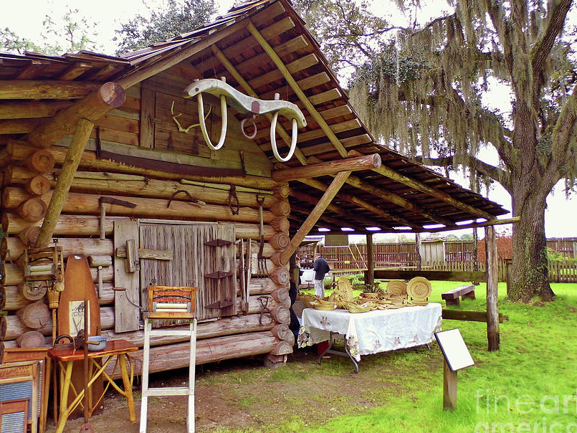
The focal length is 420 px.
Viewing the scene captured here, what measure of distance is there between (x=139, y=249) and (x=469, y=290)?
12.1 meters

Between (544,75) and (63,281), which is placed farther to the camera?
(544,75)

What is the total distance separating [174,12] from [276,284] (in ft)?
41.5

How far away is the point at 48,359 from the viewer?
4.22m

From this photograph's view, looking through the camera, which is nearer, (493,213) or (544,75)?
(493,213)

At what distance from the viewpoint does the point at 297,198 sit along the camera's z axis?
9253 mm

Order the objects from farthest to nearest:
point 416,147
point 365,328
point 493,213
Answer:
point 416,147 > point 493,213 > point 365,328

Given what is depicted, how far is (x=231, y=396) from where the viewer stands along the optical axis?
17.8 feet

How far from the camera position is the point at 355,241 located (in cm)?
3029

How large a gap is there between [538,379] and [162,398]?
17.5ft

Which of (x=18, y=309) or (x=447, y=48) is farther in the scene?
(x=447, y=48)

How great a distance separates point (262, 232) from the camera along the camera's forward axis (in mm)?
6949

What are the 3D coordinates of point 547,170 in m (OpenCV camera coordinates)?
(7.81, -1.39, 12.89)

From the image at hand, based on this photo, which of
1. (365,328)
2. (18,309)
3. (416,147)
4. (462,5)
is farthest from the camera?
(416,147)

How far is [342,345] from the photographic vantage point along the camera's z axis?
330 inches

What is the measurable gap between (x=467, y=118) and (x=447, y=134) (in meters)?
0.74

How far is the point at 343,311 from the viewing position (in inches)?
276

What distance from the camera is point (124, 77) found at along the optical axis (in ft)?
12.1

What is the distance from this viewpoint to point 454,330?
4898 millimetres

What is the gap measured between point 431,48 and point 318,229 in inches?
253

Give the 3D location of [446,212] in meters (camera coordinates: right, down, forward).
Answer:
(3.39, -0.08, 9.13)

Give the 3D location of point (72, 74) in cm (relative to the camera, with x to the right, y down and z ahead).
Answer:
(-178, -117, 349)

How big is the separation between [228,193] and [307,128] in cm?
157
